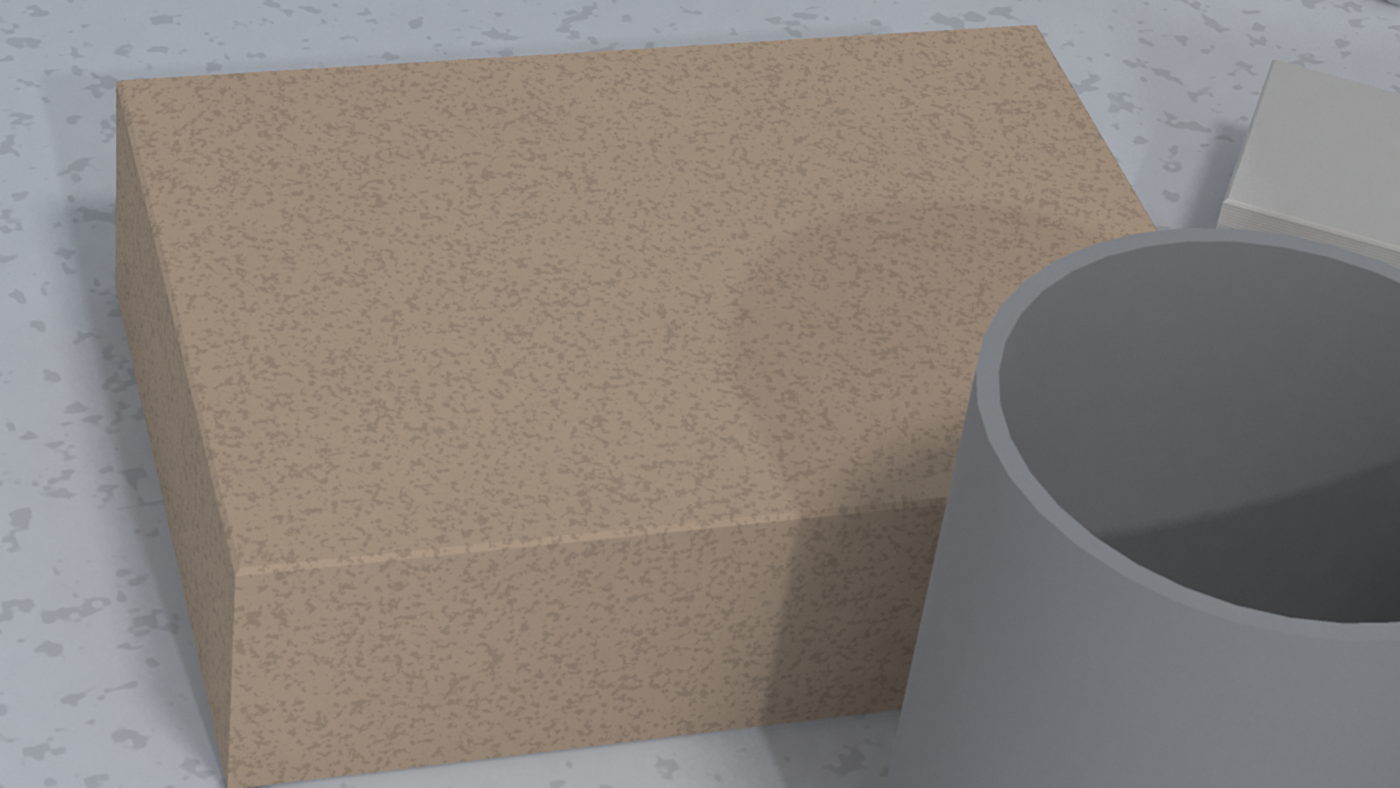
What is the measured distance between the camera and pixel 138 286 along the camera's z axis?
56.3 centimetres

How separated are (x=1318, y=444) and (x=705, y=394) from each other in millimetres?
95

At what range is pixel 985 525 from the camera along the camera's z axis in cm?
43.5

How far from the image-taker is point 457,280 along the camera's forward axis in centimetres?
53.7

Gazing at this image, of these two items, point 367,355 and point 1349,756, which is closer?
point 1349,756

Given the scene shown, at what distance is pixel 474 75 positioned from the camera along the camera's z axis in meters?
0.581

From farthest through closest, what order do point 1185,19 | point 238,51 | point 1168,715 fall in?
1. point 1185,19
2. point 238,51
3. point 1168,715

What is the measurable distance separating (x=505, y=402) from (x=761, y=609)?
5.0 centimetres

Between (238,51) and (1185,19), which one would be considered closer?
(238,51)

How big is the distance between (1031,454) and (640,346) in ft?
0.250

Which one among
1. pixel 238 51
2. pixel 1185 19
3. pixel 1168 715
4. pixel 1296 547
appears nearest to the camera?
pixel 1168 715

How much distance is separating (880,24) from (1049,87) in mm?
98

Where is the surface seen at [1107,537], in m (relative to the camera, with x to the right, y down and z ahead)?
(0.061, 0.021, 0.503)

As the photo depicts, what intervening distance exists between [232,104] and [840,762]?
15.1 cm

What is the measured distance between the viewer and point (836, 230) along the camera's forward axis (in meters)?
0.559

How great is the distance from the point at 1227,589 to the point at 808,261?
0.090 metres

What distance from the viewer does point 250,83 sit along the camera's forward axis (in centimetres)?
57.1

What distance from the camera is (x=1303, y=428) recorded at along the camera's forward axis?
0.487 m

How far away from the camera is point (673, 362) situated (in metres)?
0.528

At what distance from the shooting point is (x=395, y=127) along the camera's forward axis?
566 mm

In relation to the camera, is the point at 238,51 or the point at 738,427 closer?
the point at 738,427

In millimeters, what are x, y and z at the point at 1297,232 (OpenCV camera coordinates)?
(108, -29, 612)

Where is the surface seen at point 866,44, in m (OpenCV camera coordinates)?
(0.030, -0.062, 0.602)
